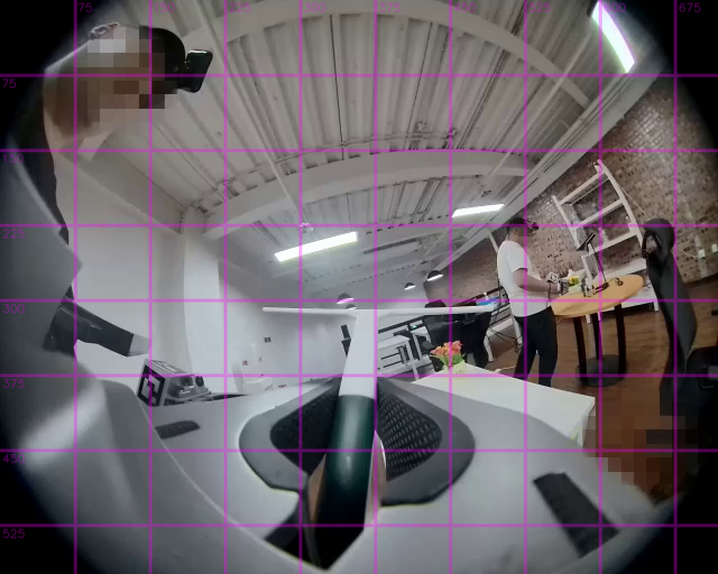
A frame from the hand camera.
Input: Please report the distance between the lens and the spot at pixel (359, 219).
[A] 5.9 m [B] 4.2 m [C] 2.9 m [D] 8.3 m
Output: C
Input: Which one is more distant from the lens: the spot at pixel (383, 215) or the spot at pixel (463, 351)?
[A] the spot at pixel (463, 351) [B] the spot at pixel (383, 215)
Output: B
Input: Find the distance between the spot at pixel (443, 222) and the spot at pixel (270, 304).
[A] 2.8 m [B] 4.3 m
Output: B
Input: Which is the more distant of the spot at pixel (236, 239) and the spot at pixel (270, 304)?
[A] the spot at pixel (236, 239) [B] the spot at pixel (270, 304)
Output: B
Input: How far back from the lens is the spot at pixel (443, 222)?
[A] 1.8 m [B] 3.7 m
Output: B
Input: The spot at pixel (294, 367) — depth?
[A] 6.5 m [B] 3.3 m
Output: B
